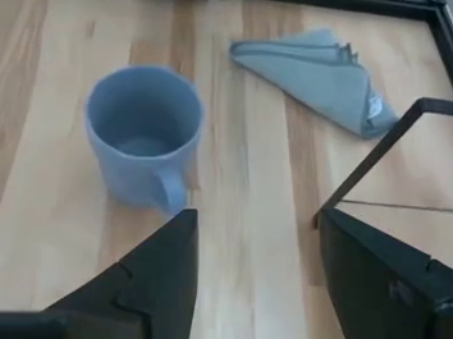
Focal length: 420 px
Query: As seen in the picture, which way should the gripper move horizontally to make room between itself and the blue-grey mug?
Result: Right
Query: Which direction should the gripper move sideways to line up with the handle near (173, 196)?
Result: Left
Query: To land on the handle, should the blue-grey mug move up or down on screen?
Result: Down
